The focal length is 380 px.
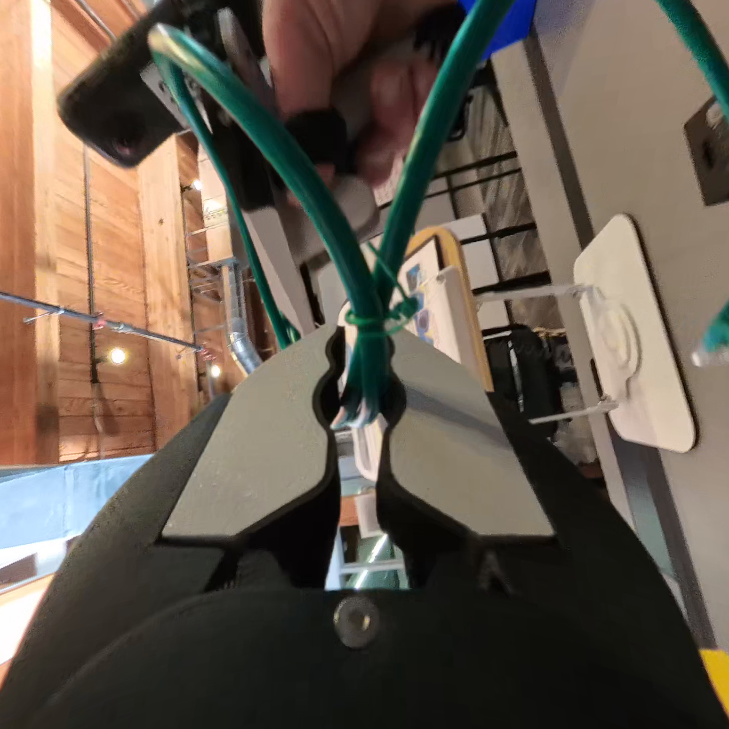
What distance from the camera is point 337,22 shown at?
14.8 cm

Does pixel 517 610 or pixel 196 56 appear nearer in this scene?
pixel 517 610

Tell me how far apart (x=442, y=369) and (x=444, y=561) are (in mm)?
52

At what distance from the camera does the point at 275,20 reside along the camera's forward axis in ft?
0.478

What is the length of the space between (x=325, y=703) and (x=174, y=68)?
168 mm

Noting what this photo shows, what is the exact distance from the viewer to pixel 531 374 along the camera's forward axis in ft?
5.650

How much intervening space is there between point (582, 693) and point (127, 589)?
0.061 m

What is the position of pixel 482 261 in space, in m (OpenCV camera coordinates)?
(1.476, -1.282, 4.703)

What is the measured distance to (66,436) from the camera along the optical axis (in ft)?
8.454

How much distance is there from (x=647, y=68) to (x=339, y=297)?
3610 millimetres

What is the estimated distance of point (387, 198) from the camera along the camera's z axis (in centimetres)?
173.2

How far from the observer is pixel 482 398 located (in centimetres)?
9.2

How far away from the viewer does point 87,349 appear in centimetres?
284.7

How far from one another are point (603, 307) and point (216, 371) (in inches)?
158.33

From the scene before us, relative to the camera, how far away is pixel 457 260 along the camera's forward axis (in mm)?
415

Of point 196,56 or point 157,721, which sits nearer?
point 157,721

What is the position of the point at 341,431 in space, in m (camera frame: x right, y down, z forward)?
(-0.267, 0.810, 4.616)

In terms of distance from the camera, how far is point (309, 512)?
6.9 centimetres

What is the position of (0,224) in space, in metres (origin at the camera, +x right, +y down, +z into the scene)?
(-2.253, -0.873, 2.318)

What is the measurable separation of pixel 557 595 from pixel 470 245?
5130mm
